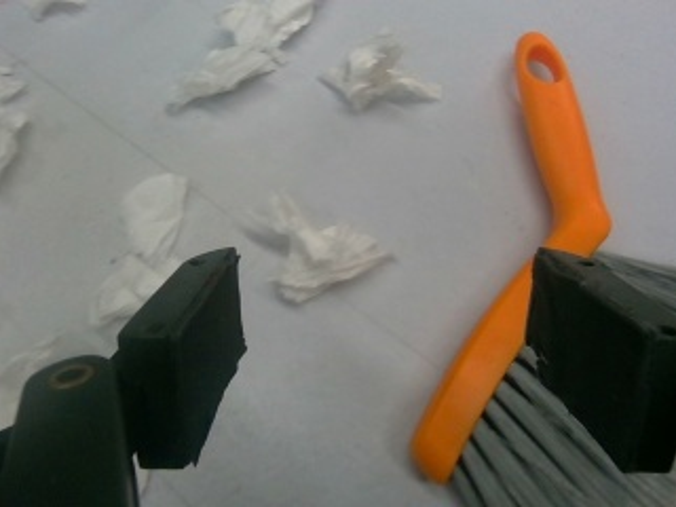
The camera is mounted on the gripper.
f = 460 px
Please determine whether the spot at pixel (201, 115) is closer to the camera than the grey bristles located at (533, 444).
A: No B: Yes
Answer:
A
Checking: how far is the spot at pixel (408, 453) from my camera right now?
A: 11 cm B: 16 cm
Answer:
B
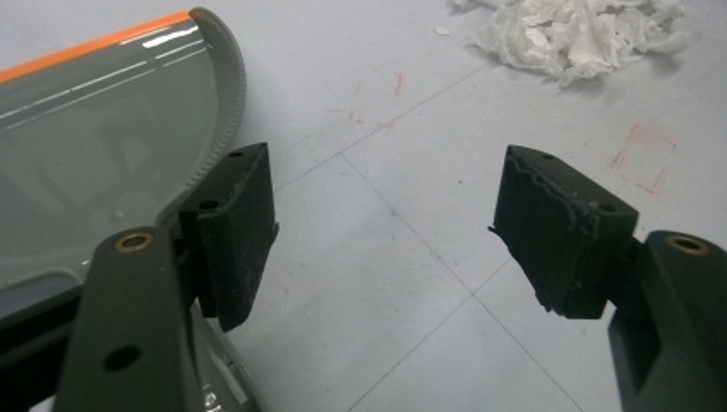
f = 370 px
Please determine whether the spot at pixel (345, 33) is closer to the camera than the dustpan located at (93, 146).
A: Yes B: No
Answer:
B
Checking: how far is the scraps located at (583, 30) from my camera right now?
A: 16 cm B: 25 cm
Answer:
B
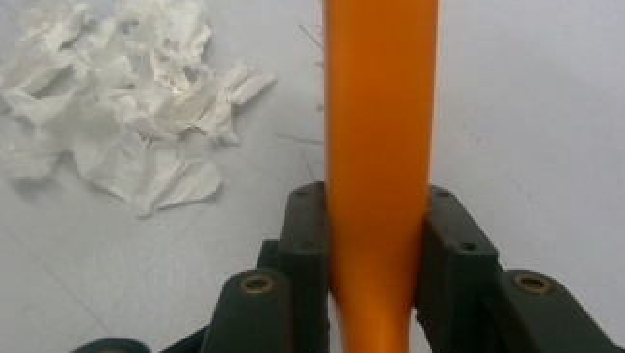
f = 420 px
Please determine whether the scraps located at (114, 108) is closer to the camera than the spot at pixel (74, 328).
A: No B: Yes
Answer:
A
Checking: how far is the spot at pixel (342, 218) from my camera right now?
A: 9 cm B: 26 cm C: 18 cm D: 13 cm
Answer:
A
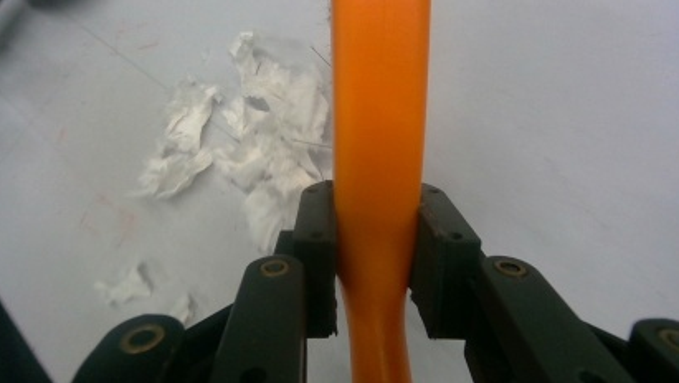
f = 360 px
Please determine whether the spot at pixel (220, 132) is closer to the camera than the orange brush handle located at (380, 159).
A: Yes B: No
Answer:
B
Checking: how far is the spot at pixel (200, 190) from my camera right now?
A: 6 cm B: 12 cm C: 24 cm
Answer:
C
